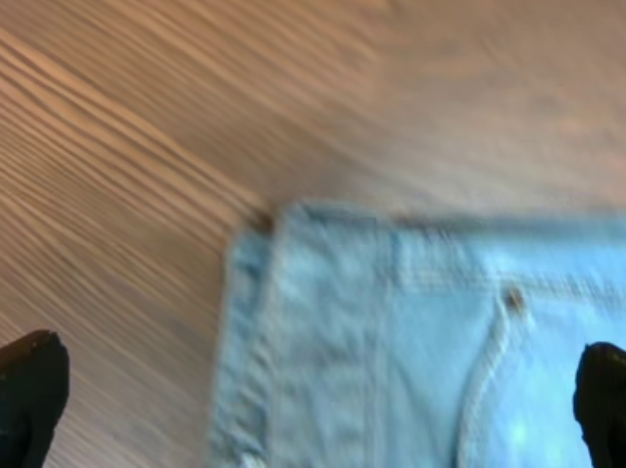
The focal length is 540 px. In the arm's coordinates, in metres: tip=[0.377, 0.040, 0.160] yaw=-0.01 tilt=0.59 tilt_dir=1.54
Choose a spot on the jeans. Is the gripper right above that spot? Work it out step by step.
Jeans: pixel (409, 327)
Spot straight below the gripper: (318, 288)
Gap right in the picture ≈ 0.045 m
Gap up in the picture ≈ -0.019 m
Picture right, in the arm's axes = (cos(yaw), sin(yaw)) = (cos(-0.01), sin(-0.01)) = (1.000, -0.010)
Picture up, in the arm's axes = (-sin(yaw), cos(yaw)) = (0.010, 1.000)
Move = gap right * picture right + gap up * picture up = 0.045 * (1.000, -0.010) + (-0.019) * (0.010, 1.000) = (0.045, -0.019) m
Target = tip + move = (0.377, 0.040) + (0.045, -0.019) = (0.422, 0.021) m
Length of the move = sqrt(0.045^2 + (-0.019)^2) = 0.049 m
Lined up (within 0.02 m)? 0.049 >= 0.02, so no
